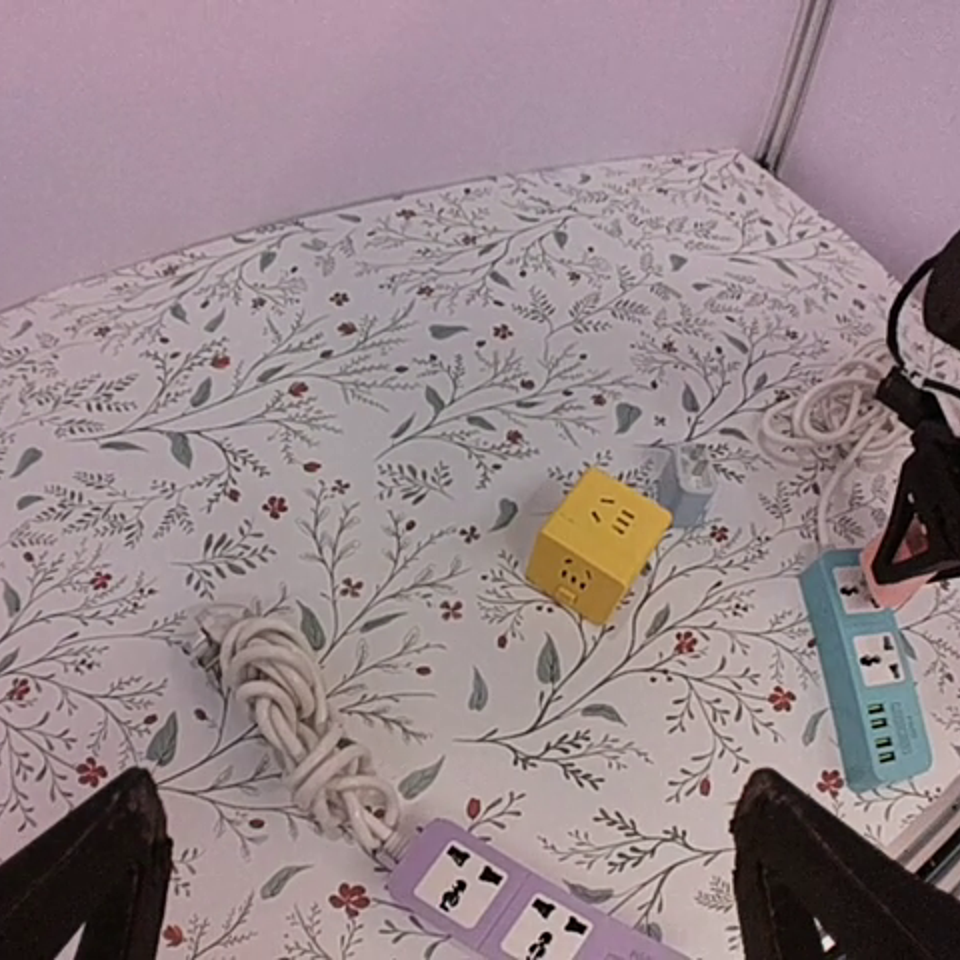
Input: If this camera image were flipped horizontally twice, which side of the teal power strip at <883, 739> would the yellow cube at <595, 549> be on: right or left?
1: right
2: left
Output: 2
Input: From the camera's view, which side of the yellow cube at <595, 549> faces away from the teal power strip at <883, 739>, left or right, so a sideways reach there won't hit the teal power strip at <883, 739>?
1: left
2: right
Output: 1
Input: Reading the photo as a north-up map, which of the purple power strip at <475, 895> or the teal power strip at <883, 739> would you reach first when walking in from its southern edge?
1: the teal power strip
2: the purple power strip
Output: 2
